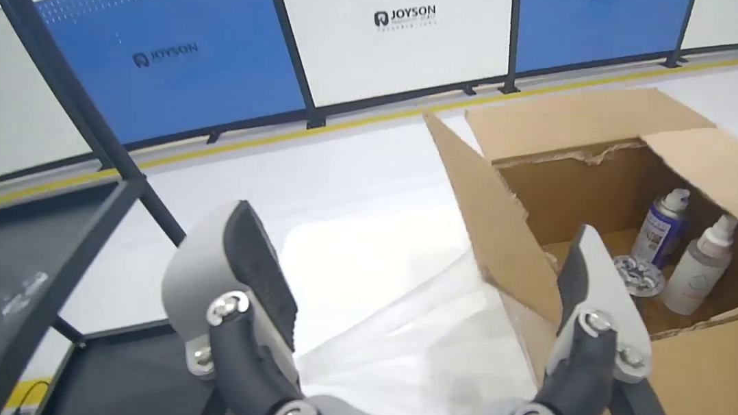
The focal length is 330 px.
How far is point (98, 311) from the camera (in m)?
1.231
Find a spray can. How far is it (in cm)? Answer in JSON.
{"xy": [660, 233], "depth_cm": 37.9}
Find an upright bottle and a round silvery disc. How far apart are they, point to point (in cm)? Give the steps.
Upright bottle: pixel (701, 273), depth ≈ 32.2 cm
Round silvery disc: pixel (639, 273), depth ≈ 35.3 cm
Gap in the image plane ≈ 4.7 cm
Depth gap = 35.3 - 32.2 = 3.1 cm
Total distance = √(gap in the image plane² + depth gap²) = √(4.7² + 3.1²) = 5.6 cm
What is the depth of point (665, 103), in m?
0.433
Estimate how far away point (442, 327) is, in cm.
40.2
